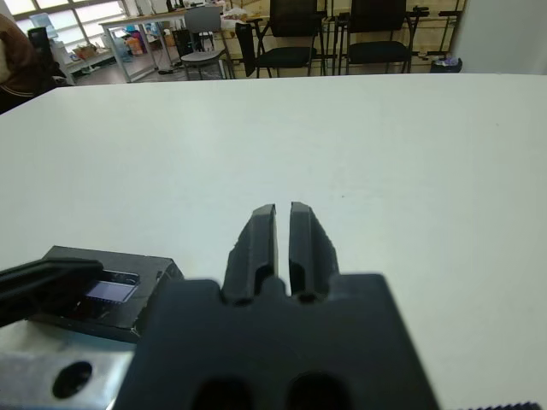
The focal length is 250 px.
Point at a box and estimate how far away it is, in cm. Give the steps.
Location: (113, 311)
Edges: (99, 335), (115, 253)
Apparent size = √((115 − 99)² + (335 − 253)²) = 84 px
Actual size ≈ 6.0 cm
Depth = focal length × actual size / apparent size = 250 × 6.0 / 84 = 17.9 cm
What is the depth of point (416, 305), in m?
0.168
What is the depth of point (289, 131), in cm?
39.5
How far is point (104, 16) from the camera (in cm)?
386.7
